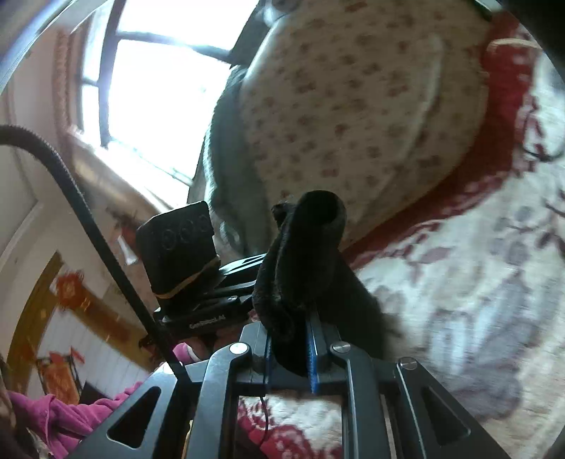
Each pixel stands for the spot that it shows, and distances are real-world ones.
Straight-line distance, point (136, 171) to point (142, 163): 4.6 inches.
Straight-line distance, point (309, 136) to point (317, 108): 3.1 inches.
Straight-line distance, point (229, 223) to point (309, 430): 28.1 inches.
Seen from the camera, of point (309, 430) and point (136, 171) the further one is point (136, 171).
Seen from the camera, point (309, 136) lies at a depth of 20.0 inches.
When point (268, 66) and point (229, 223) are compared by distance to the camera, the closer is point (268, 66).
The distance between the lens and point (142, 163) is 54.0 inches.
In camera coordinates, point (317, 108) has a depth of 17.8 inches.
